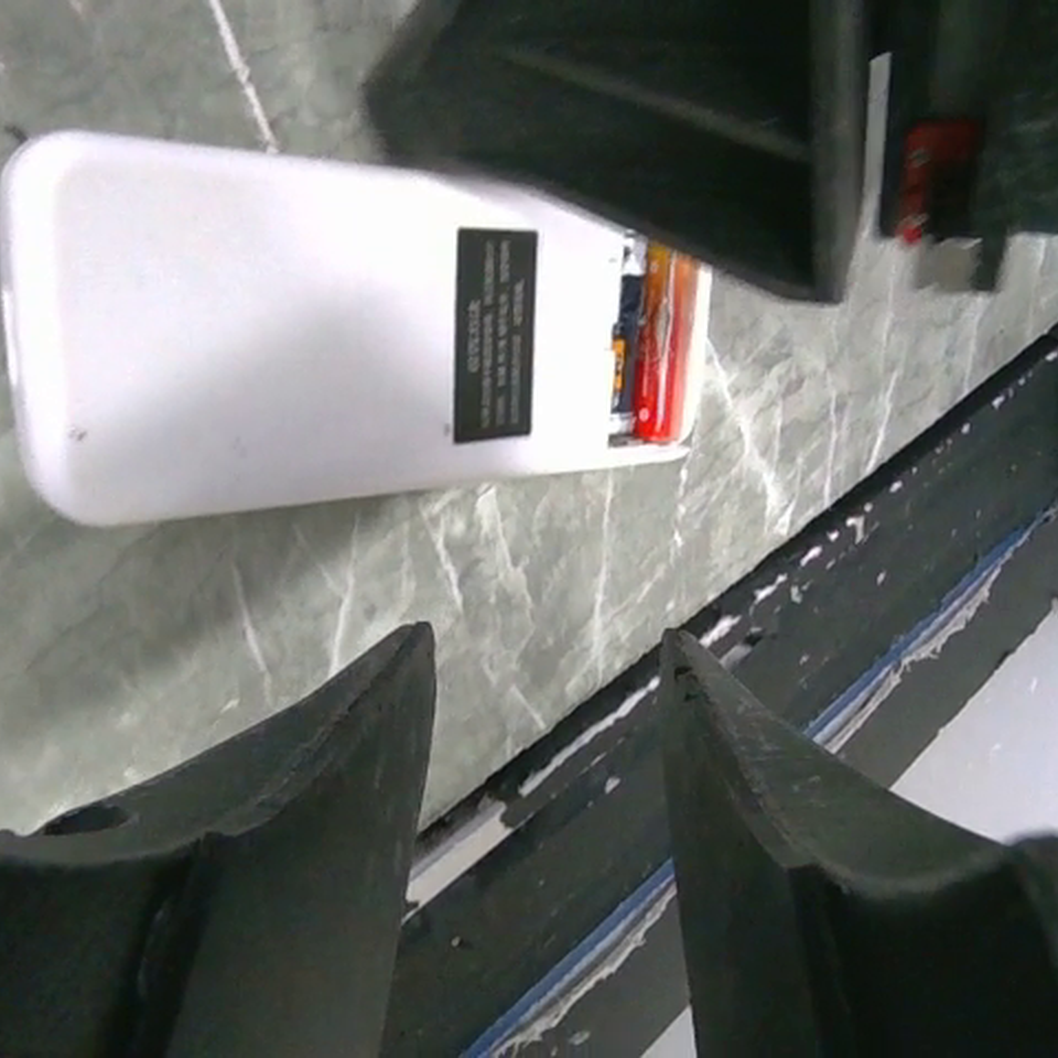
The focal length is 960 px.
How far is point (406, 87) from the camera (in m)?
0.138
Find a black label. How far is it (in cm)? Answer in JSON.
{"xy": [492, 252], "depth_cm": 16.3}
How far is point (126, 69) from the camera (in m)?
0.137
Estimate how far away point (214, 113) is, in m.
0.146
